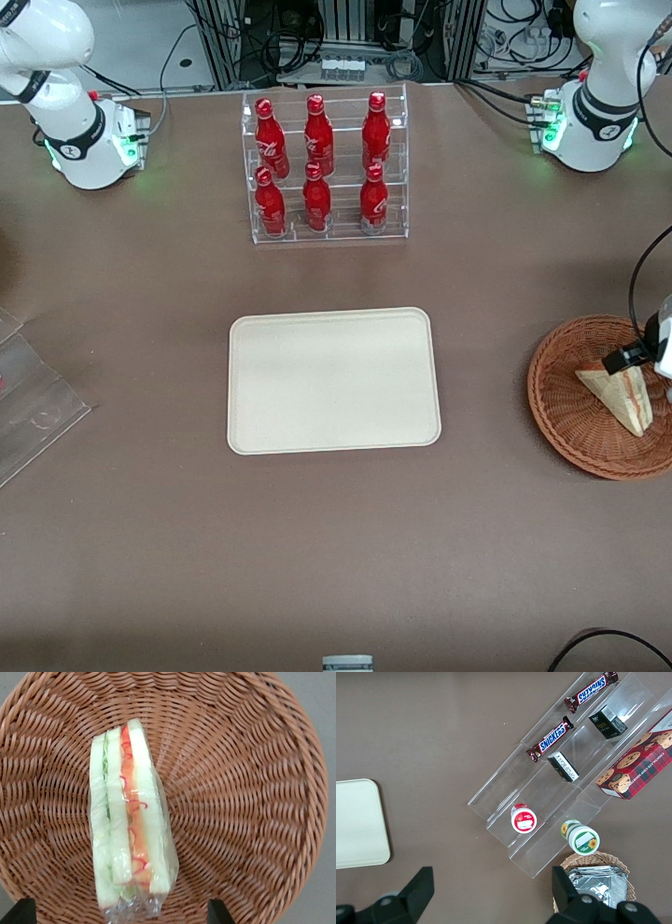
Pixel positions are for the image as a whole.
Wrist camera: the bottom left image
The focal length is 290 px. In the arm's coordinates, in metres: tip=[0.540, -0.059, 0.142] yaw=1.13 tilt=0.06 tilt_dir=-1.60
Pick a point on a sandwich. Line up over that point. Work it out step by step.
Sandwich: pixel (129, 823)
Going straight down, the gripper lands at: (127, 889)
Gap right in the picture ≈ -0.001 m
Gap up in the picture ≈ 0.036 m
Picture right, in the arm's axes = (cos(yaw), sin(yaw)) = (cos(1.13), sin(1.13)) = (0.427, 0.904)
Picture up, in the arm's axes = (-sin(yaw), cos(yaw)) = (-0.904, 0.427)
Move = gap right × picture right + gap up × picture up = -0.001 × (0.427, 0.904) + 0.036 × (-0.904, 0.427) = (-0.033, 0.014) m
New position = tip + move = (0.540, -0.059) + (-0.033, 0.014) = (0.507, -0.045) m
Length of the move = √((-0.033)² + 0.014²) = 0.036 m
Lined up to begin with (within 0.02 m)? 0.036 ≥ 0.02, so no
